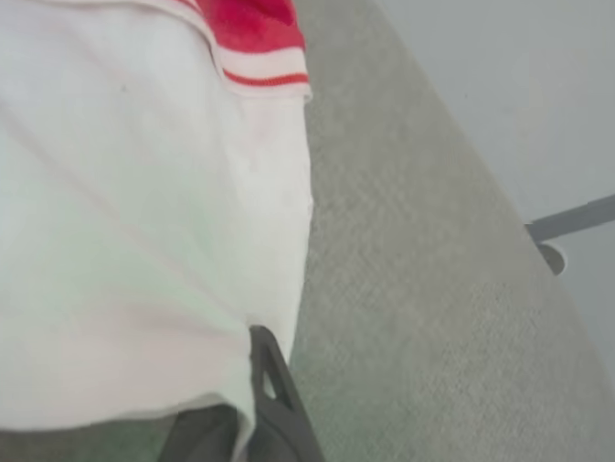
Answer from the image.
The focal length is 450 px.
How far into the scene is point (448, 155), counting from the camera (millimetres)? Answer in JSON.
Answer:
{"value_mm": 262}
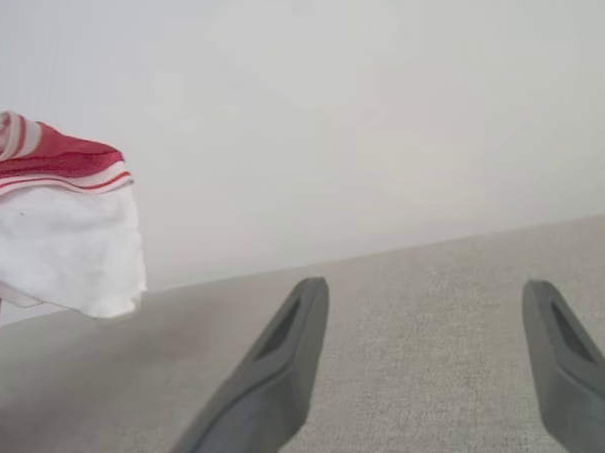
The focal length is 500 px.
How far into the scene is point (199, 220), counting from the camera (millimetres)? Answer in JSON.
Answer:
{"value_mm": 615}
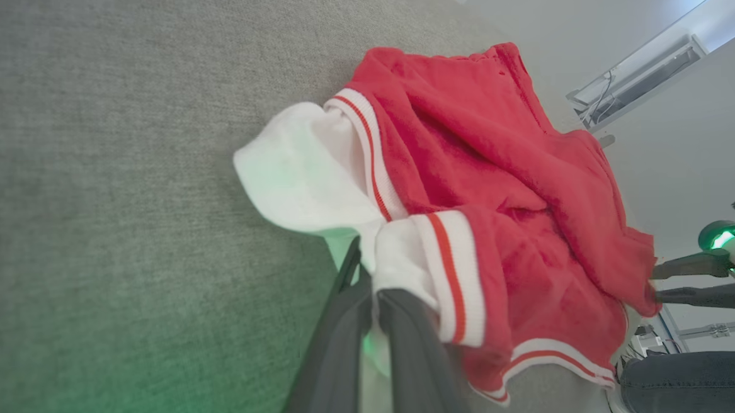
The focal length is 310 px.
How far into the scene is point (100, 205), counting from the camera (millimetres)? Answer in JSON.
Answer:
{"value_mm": 83}
